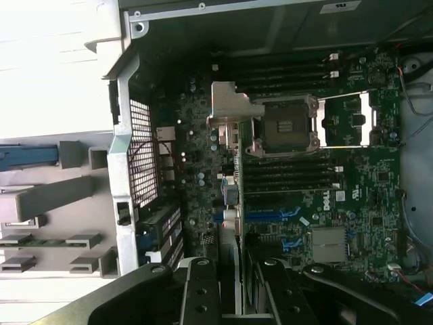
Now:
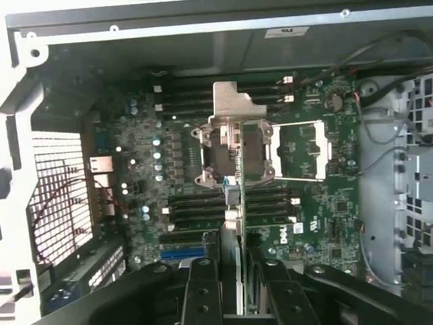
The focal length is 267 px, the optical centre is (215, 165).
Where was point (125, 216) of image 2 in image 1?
[183, 181]
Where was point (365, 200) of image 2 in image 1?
[406, 172]
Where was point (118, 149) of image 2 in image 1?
[179, 121]
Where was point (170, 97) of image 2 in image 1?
[225, 75]
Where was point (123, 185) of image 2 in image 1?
[182, 153]
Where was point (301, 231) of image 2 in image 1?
[343, 199]
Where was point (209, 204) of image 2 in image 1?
[258, 172]
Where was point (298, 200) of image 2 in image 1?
[341, 168]
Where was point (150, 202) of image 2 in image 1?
[205, 170]
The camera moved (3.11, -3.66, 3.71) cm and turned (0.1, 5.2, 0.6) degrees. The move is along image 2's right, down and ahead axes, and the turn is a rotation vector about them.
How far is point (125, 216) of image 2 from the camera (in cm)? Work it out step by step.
Same point in image 1: (183, 181)
Lens distortion: small
Without the rotation = (183, 181) rotated by (-0.1, -5.2, -0.6) degrees = (158, 182)
Disparity in y = 182 - 216 = -34 px
Pixels from centre = 182 - 165 = 17 px
Depth = (focal length * move down - pixels from centre * move ahead) / disparity = (267 * (-3.66) - 17 * 3.71) / (-34) = (-977.22 - 63.07) / (-34) = -1040.29 / (-34) = 30.6 cm
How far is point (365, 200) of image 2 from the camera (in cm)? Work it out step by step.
Same point in image 1: (406, 172)
Lens distortion: small
Without the rotation = (406, 172) rotated by (-0.1, -5.2, -0.6) degrees = (372, 170)
Disparity in y = 170 - 200 = -30 px
Pixels from centre = 170 - 165 = 5 px
Depth = (focal length * move down - pixels from centre * move ahead) / disparity = (267 * (-3.66) - 5 * 3.71) / (-30) = (-977.22 - 18.55) / (-30) = -995.77 / (-30) = 33.2 cm
